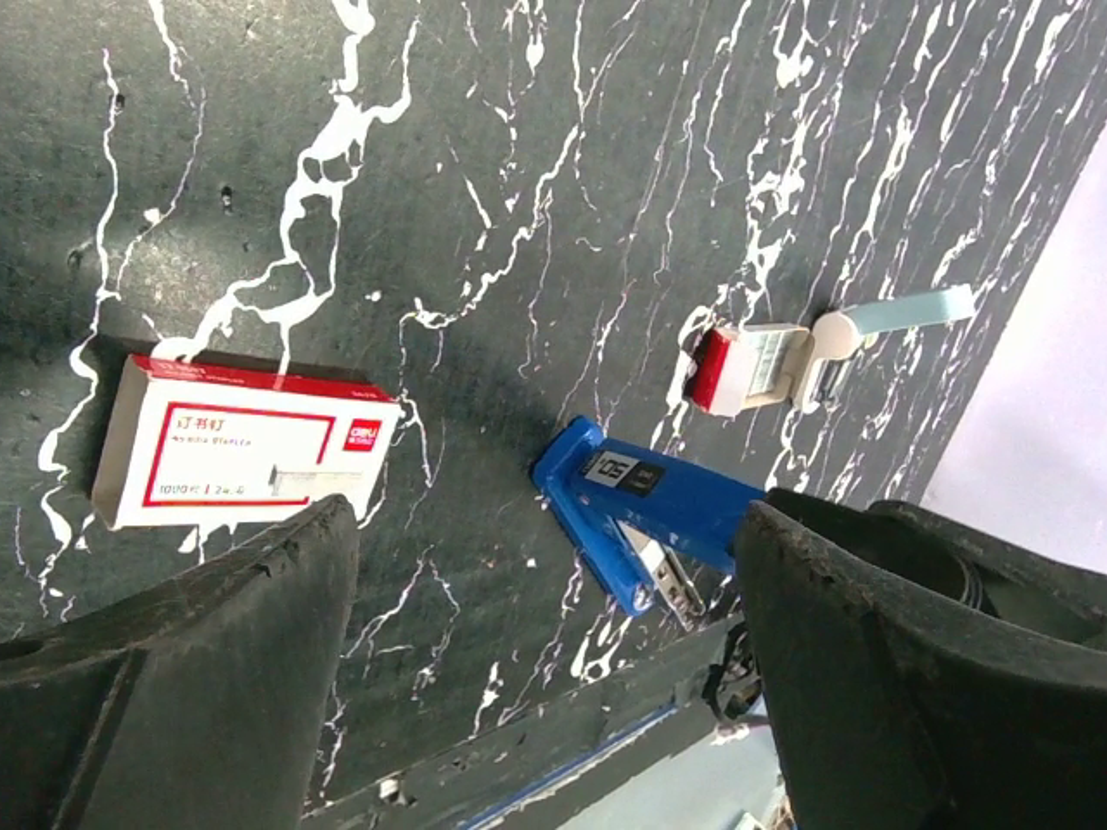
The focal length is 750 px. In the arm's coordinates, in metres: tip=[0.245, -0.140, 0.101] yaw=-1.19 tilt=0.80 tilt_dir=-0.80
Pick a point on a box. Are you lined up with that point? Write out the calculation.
Box: pixel (236, 441)
Where the gripper would land if it went straight down: (319, 351)
Gap right in the image: about -0.032 m
Gap up in the image: about -0.007 m
Image right, in the arm's axes = (cos(yaw), sin(yaw)) = (cos(-1.19), sin(-1.19)) = (0.372, -0.928)
Image up, in the arm's axes = (-sin(yaw), cos(yaw)) = (0.928, 0.372)
Move = gap right * image right + gap up * image up = -0.032 * (0.372, -0.928) + (-0.007) * (0.928, 0.372) = (-0.018, 0.027) m
New position = tip + move = (0.245, -0.140) + (-0.018, 0.027) = (0.227, -0.113) m
Length of the move = sqrt((-0.018)^2 + 0.027^2) = 0.032 m
Lined up (within 0.02 m)? 0.032 >= 0.02, so no
